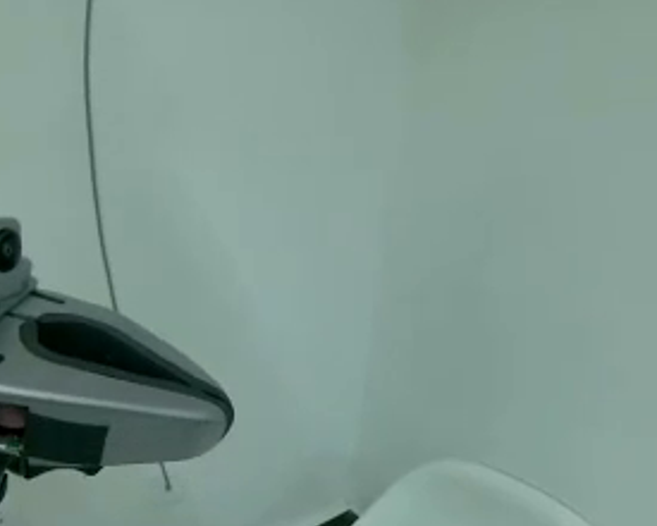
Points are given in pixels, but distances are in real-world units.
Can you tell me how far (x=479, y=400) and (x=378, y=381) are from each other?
0.312m

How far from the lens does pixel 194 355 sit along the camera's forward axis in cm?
67.1

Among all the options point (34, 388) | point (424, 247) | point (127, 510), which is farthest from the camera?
point (424, 247)

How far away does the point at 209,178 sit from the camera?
0.676 meters

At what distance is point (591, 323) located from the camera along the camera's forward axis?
0.610m

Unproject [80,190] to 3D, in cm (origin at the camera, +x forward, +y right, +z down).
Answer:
(53.5, -38.3, -13.5)

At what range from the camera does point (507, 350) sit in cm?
73.1

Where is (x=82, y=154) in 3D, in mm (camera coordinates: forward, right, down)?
(533, -377, -190)

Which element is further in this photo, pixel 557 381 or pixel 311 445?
pixel 311 445

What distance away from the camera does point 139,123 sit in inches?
23.16

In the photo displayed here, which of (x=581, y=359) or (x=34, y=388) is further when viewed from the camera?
(x=581, y=359)

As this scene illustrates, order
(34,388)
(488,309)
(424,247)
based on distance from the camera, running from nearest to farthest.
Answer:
1. (34,388)
2. (488,309)
3. (424,247)

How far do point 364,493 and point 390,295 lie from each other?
0.640 metres

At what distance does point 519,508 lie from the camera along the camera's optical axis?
1.260ft

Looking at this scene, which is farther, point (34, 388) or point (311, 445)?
point (311, 445)

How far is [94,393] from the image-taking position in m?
0.104

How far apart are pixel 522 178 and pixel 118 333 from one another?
82.4 cm

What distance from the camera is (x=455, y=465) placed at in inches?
19.23

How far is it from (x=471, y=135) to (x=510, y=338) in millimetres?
492

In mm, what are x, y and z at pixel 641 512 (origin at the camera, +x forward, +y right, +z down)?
(439, 621, 433)

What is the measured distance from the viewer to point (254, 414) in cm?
76.6

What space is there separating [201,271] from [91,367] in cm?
58.1

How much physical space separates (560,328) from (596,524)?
0.429 metres
